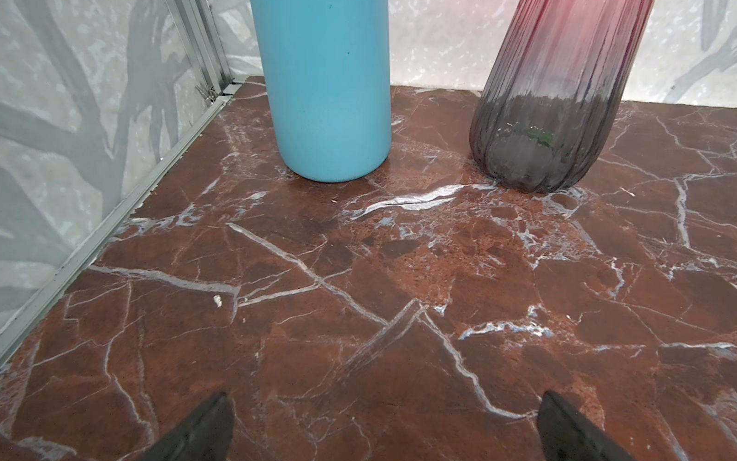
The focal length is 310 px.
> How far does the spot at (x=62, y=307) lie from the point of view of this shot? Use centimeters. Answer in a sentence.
It's about 19.9 centimeters away.
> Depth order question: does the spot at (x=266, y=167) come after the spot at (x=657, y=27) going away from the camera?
no
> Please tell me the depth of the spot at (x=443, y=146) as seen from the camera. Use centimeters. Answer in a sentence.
It's about 29.7 centimeters away.
